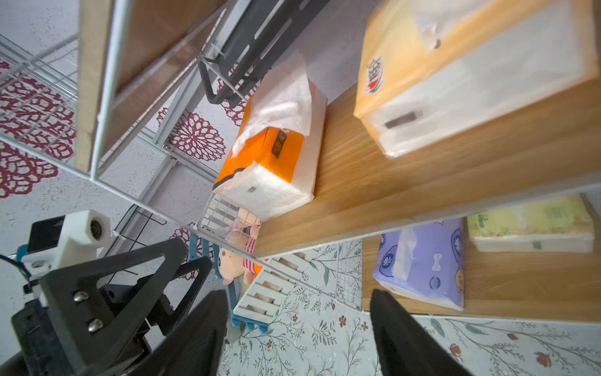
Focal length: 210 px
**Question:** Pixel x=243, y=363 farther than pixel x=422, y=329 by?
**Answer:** Pixel x=243, y=363 is farther by 45.1 cm.

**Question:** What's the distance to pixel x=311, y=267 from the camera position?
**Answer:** About 51.8 cm from the camera.

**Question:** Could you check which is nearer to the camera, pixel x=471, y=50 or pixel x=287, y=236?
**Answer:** Pixel x=471, y=50 is closer to the camera.

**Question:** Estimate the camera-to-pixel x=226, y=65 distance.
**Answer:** I'd say 39.5 cm.

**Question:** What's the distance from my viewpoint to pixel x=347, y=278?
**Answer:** Its depth is about 42.8 cm.

